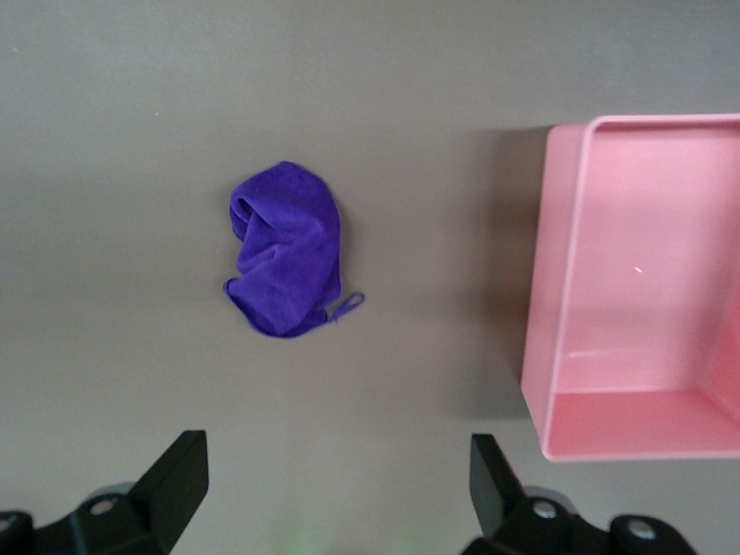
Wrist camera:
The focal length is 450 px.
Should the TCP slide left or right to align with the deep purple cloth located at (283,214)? Left.
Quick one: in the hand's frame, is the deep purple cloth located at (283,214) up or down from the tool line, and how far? Up: 90 mm.
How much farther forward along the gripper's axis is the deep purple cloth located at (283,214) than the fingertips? ~246 mm.
